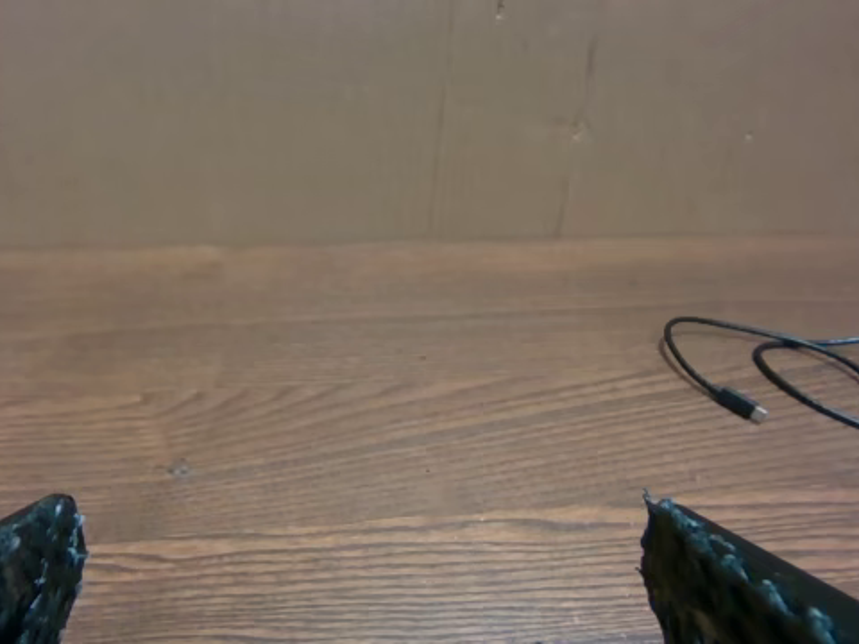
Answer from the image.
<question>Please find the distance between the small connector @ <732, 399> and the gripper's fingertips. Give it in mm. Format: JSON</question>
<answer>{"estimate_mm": 388}</answer>
